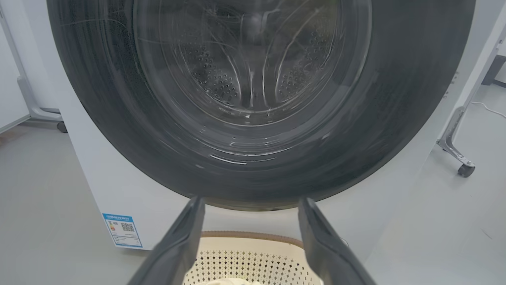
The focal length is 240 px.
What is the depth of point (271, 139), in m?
0.400
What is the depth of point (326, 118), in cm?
36.4
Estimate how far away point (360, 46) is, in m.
0.304
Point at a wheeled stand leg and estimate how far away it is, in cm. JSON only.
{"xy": [458, 154], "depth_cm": 98.7}
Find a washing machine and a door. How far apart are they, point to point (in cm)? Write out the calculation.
Washing machine: at (107, 194), depth ≈ 47.0 cm
Door: at (131, 120), depth ≈ 35.3 cm
Difference across the image ≈ 16.0 cm
Depth difference = 47.0 - 35.3 = 11.7 cm
Total distance = √(difference across the image² + depth difference²) = √(16.0² + 11.7²) = 19.8 cm
